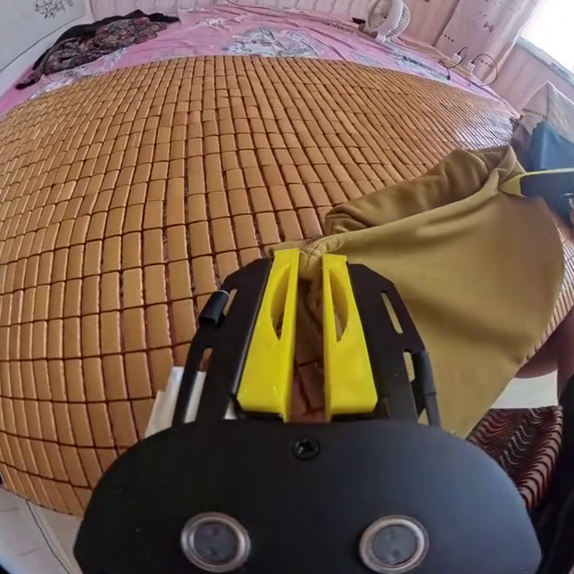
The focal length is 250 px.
Figure out whether pixel 130,298 or pixel 290,113 is nearer the camera. Answer: Pixel 130,298 is closer.
Work out how far pixel 372,100 is from the camera's viewpoint. Answer in meters. Answer: The camera is 0.40 m from pixel 372,100.
From where the camera is, is pixel 285,100 the more distant one compared to pixel 152,314? Reply YES or NO. Answer: YES.
